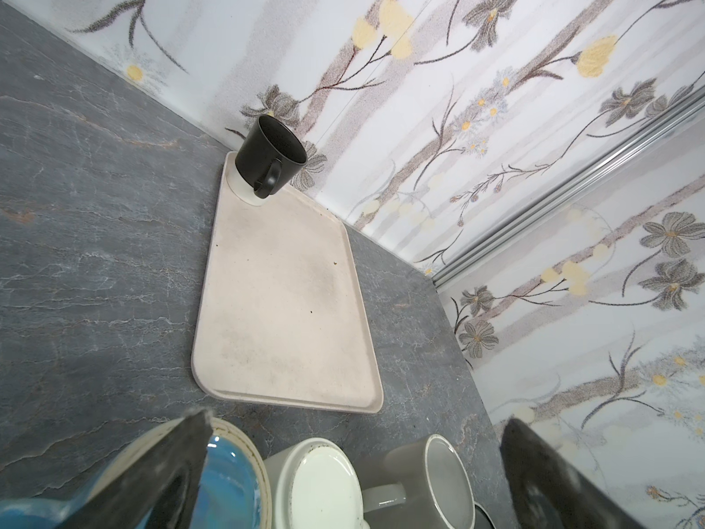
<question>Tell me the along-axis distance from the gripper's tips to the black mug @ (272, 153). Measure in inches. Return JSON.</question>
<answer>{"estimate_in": 14.0}</answer>
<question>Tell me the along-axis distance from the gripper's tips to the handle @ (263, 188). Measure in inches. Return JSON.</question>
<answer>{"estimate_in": 13.2}</answer>
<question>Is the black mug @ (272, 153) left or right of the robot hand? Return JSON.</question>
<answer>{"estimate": "left"}</answer>
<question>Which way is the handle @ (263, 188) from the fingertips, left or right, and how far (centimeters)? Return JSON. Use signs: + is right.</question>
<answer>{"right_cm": -11.6}</answer>
